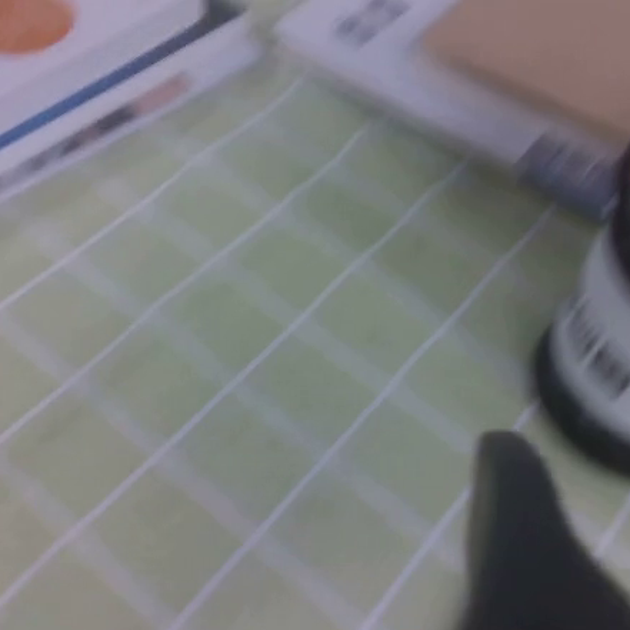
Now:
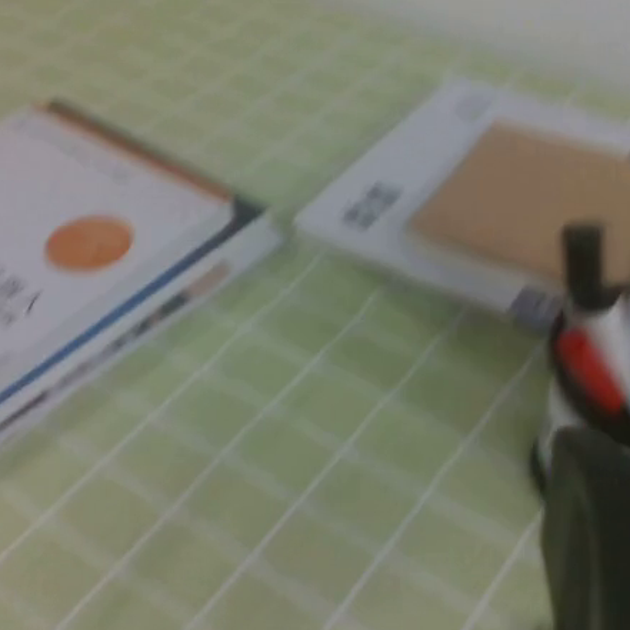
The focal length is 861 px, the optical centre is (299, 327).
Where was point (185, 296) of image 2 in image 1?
[129, 111]
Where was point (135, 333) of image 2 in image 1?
[60, 151]
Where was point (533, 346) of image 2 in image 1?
[541, 213]
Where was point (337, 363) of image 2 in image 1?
[309, 212]
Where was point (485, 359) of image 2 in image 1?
[484, 223]
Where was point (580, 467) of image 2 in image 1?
on the gripper
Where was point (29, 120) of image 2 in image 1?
out of view
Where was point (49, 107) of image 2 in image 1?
out of view
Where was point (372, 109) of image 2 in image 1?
out of view
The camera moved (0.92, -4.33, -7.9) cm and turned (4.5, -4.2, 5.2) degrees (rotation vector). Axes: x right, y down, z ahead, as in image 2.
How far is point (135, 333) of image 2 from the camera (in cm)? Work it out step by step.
In image 1: (60, 151)
Lens distortion: small
With the camera's turn undone = (60, 151) rotated by (-4.5, 4.2, -5.2) degrees = (118, 242)
Parallax in y = 242 − 333 = -91 px
Pixels from centre = 242 − 327 = -85 px
Depth = (focal length × move down − pixels from centre × move ahead) / parallax = (861 × (-4.33) − (-85) × (-7.9)) / (-91) = (-3728.13 − 671.5) / (-91) = -4399.63 / (-91) = 48.3 cm
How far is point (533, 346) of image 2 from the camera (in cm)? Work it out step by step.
In image 1: (541, 213)
Lens distortion: small
With the camera's turn undone = (541, 213) rotated by (-4.5, 4.2, -5.2) degrees = (600, 255)
Parallax in y = 255 − 346 = -91 px
Pixels from centre = 255 − 327 = -72 px
Depth = (focal length × move down − pixels from centre × move ahead) / parallax = (861 × (-4.33) − (-72) × (-7.9)) / (-91) = (-3728.13 − 568.8) / (-91) = -4296.93 / (-91) = 47.2 cm
